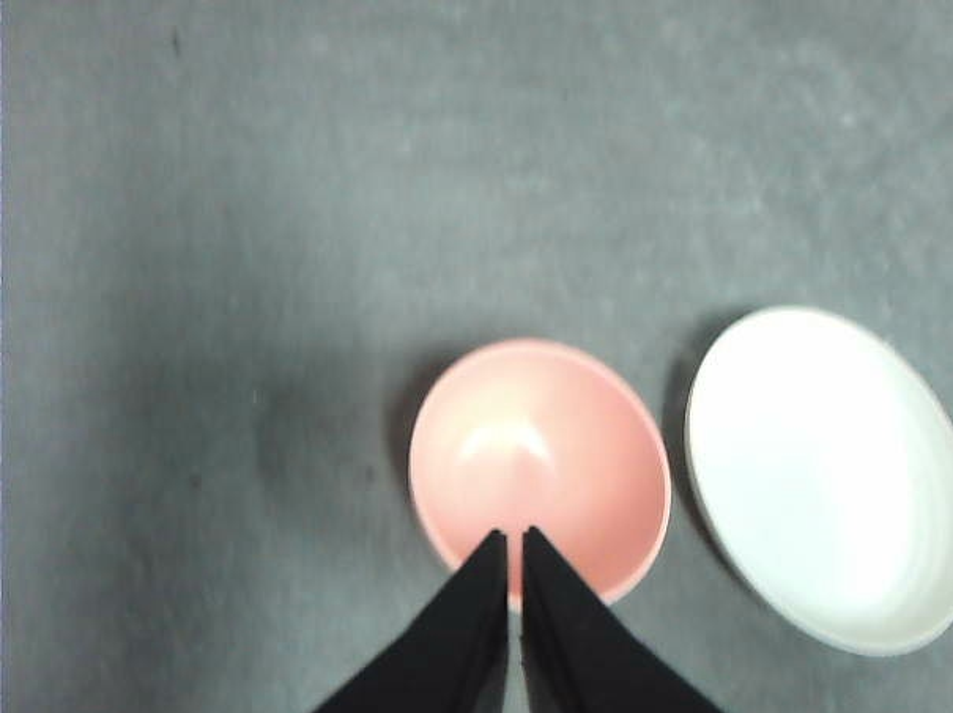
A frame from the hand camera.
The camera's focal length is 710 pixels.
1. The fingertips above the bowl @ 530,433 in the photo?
No.
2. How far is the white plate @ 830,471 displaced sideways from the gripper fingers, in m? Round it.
About 0.19 m to the right, I think.
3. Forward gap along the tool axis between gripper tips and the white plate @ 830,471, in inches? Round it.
Looks like 11 in.
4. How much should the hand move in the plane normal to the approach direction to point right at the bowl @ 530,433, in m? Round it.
The gripper should go 0.01 m to the right and 0.08 m down.
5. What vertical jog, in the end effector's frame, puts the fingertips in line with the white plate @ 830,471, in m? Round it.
Move 0.13 m down.
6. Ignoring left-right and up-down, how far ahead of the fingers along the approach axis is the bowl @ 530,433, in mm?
I'd say 225 mm.
